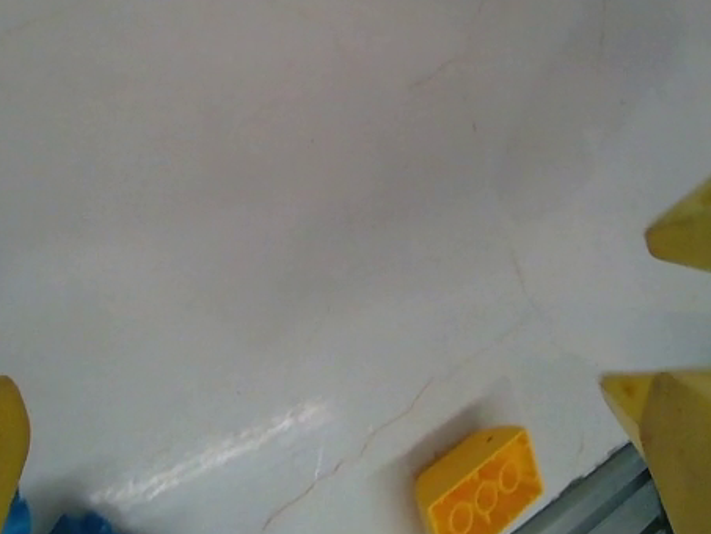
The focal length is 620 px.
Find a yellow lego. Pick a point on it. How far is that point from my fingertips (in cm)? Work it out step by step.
Where the fingertips would meet: pixel (332, 406), depth ≈ 9.4 cm
Yellow lego: pixel (473, 492), depth ≈ 25.3 cm
Forward = object depth - fingertip depth = 25.3 - 9.4 = 15.9 cm
Right of the fingertips ≈ 6.1 cm
Down from the fingertips ≈ 9.5 cm
Straight-line distance = √(forward² + right² + down²) = √(15.9² + 6.1² + 9.5²) = 19.5 cm
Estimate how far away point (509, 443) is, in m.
0.27
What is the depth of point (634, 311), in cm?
37.2
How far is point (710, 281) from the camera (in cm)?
42.8
